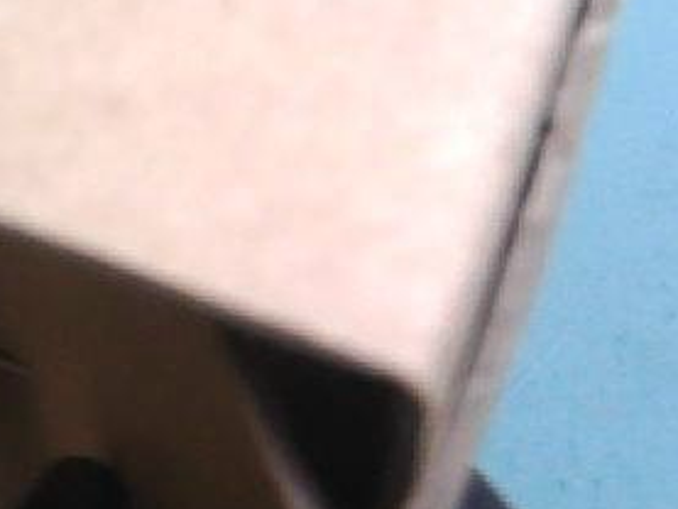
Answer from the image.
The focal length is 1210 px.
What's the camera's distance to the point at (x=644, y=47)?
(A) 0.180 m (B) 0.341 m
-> (B)
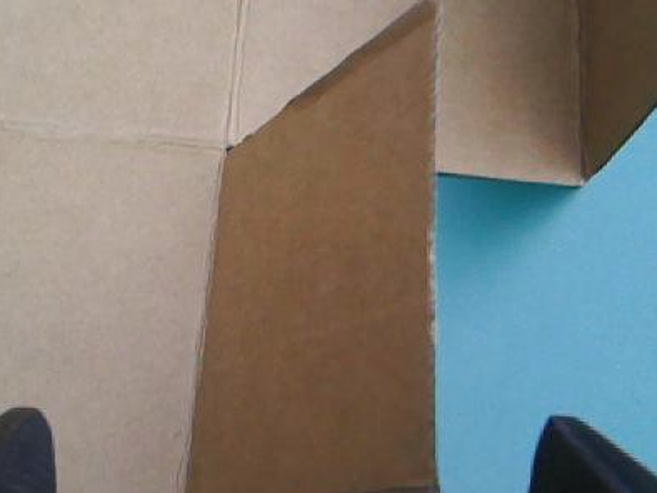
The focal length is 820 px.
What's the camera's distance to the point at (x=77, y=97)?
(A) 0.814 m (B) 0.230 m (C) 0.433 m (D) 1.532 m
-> (B)
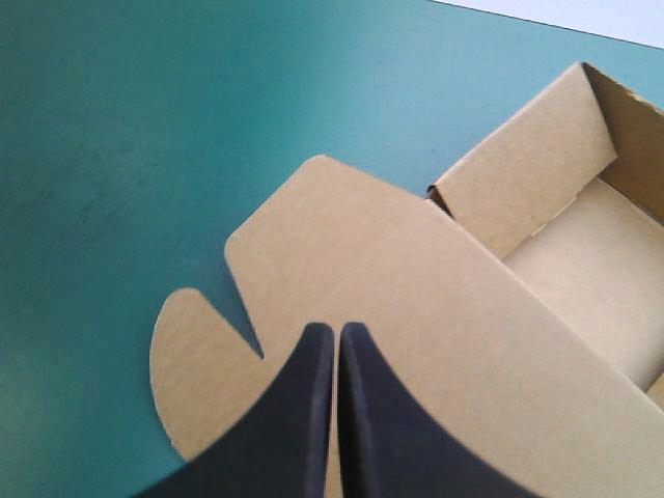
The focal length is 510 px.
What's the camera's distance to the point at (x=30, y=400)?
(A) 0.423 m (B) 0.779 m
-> (A)
